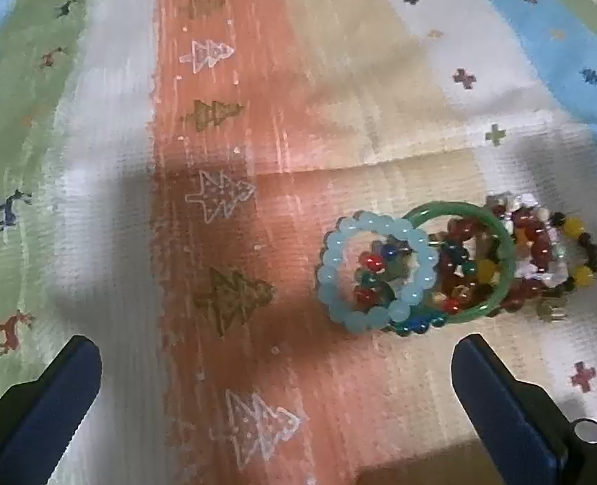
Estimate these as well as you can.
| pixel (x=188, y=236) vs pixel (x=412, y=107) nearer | pixel (x=188, y=236) |
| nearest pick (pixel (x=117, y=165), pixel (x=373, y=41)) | pixel (x=117, y=165) |
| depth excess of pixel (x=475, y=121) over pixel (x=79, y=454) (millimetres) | 96 |
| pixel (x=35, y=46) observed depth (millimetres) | 313 |
